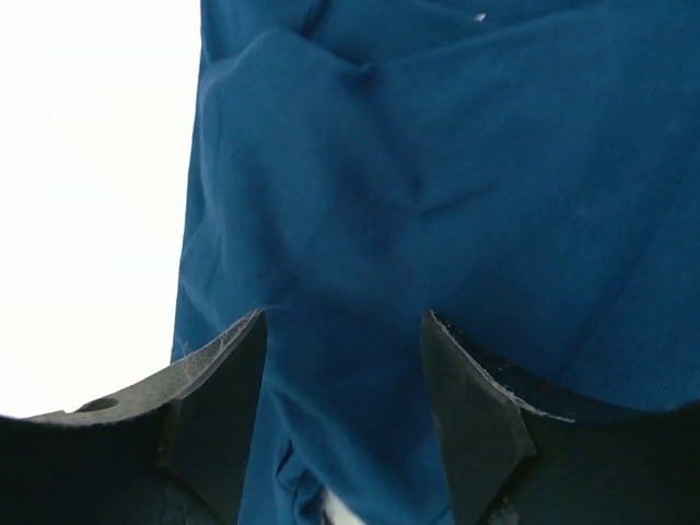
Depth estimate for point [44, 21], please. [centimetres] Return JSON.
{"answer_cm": 26.8}
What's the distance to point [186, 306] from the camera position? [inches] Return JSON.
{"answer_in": 8.0}
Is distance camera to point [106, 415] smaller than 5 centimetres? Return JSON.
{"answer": false}
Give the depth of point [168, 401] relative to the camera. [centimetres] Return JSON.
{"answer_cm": 7.5}
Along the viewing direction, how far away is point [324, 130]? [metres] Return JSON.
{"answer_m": 0.157}
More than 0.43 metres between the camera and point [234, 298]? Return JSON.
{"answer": false}
